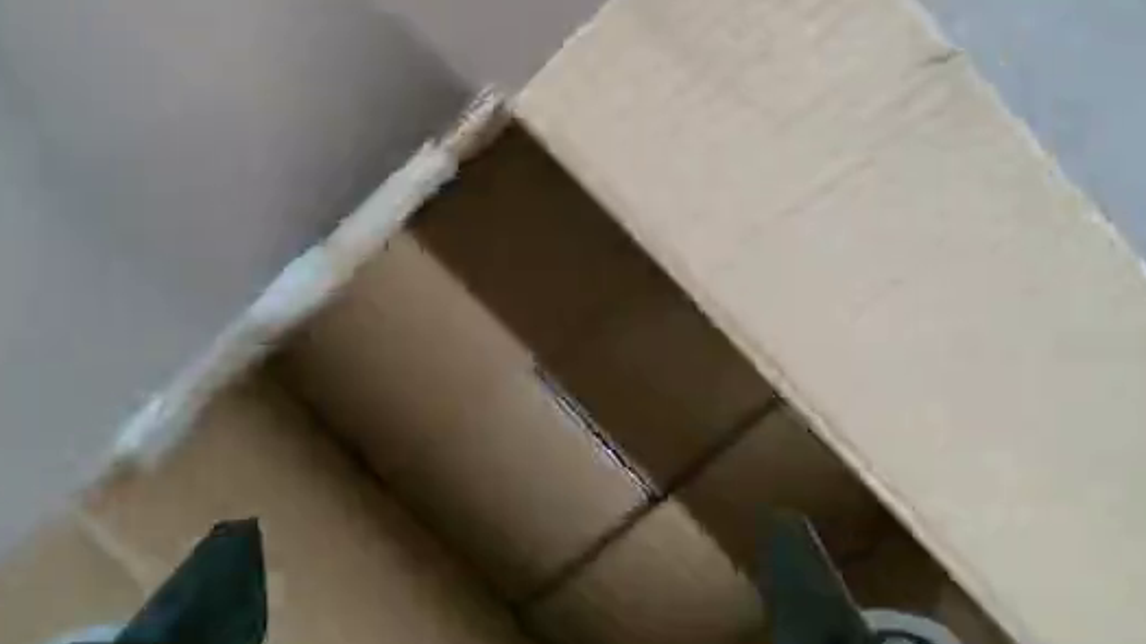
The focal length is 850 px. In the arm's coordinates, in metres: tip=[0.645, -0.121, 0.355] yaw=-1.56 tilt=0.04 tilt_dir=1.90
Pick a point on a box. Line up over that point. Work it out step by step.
Box: pixel (754, 265)
Where the gripper would land: (574, 244)
Error right in the image ≈ 0.067 m
Error up in the image ≈ 0.023 m (measured in the arm's xy plane; from this camera angle, the point appears below the landing spot)
Image right, in the arm's axes = (cos(yaw), sin(yaw)) = (cos(-1.56), sin(-1.56)) = (0.011, -1.000)
Image up, in the arm's axes = (-sin(yaw), cos(yaw)) = (1.000, 0.011)
Move = error right × image right + error up × image up = 0.067 × (0.011, -1.000) + 0.023 × (1.000, 0.011) = (0.024, -0.067) m
Goal = tip + move = (0.645, -0.121) + (0.024, -0.067) = (0.669, -0.188) m
Length of the move = √(0.024² + (-0.067)²) = 0.071 m
Already lined up (within 0.02 m)? 0.071 ≥ 0.02, so no
